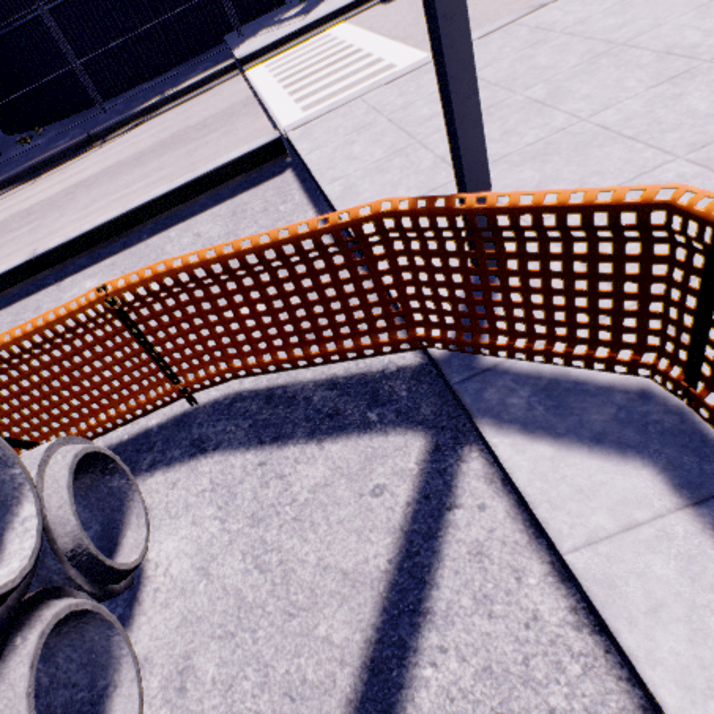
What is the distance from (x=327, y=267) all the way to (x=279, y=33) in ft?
46.0

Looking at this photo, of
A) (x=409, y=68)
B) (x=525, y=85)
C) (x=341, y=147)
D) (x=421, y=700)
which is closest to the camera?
(x=421, y=700)

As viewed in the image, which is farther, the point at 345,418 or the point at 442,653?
the point at 345,418

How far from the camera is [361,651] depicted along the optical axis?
96.7 inches

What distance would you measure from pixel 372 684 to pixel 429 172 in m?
4.80

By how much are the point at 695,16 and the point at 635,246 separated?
166 inches

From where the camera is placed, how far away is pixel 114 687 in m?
2.57

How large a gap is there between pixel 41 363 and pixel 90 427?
696 millimetres

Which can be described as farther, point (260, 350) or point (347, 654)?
point (260, 350)

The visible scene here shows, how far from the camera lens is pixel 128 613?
9.73 feet

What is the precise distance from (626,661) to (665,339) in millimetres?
1549

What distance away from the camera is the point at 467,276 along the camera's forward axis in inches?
122

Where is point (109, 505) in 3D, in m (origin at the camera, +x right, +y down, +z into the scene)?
(-1.79, 1.07, 3.44)

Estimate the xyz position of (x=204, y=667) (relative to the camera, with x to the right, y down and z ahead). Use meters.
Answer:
(-0.84, 1.70, 2.60)

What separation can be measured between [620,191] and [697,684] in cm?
199

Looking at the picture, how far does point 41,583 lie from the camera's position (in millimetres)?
2568

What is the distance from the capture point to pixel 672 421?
2727mm

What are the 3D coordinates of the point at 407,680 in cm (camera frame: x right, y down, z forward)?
(23, 152, 232)

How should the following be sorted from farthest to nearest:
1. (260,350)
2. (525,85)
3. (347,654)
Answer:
(525,85) > (260,350) > (347,654)

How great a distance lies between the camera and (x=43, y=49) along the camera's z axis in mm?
16963

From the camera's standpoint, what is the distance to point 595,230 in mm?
2507

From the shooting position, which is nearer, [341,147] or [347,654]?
[347,654]

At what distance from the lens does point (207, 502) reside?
342cm
